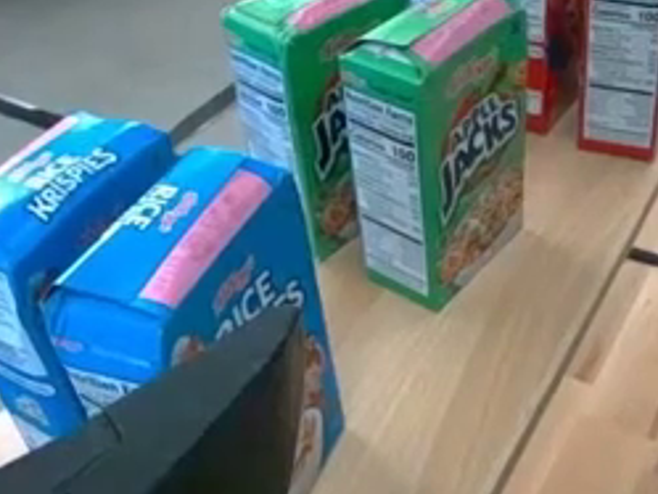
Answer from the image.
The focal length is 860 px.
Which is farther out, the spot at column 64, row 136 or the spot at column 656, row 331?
spot at column 656, row 331
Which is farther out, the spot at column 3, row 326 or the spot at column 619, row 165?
spot at column 619, row 165
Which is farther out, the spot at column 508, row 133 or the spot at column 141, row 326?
spot at column 508, row 133
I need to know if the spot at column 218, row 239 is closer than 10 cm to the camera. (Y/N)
N
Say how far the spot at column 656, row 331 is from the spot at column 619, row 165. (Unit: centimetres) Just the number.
15.4
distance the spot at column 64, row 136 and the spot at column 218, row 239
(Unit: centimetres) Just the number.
7.8
